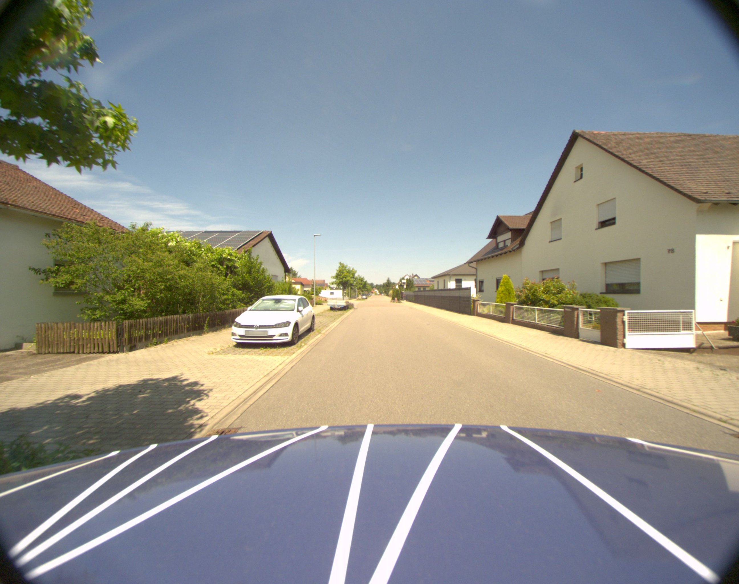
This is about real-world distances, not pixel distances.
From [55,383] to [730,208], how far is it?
1803 centimetres

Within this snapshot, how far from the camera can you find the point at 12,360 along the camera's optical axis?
243 inches

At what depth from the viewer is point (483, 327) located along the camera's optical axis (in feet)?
36.7

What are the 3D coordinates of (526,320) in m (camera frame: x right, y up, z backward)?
(6.68, -1.08, -11.15)

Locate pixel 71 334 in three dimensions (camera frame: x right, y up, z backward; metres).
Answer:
(-7.15, -0.95, -6.20)

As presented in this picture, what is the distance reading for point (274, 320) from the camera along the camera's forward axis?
7.37 m

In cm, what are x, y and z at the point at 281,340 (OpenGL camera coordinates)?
(-247, -126, -718)

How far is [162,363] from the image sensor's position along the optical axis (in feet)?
20.0

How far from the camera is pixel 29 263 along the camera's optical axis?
684cm

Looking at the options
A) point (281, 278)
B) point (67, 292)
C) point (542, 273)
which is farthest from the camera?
point (281, 278)

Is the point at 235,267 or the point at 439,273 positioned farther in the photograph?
the point at 439,273

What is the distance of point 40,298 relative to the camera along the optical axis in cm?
706

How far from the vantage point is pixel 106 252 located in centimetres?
696

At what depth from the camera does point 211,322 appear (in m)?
9.92

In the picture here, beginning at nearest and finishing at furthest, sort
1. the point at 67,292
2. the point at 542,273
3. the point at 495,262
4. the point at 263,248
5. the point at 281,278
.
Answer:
the point at 67,292
the point at 542,273
the point at 495,262
the point at 263,248
the point at 281,278

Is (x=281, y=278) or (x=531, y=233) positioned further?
(x=281, y=278)

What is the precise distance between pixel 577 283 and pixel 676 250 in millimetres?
4041

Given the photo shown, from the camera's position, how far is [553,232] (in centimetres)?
1421

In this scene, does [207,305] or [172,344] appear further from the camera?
[207,305]

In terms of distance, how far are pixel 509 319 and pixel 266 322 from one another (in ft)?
35.2

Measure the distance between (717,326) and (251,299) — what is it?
1918 cm

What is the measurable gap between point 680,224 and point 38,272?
19.3 meters

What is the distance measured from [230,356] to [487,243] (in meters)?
23.3
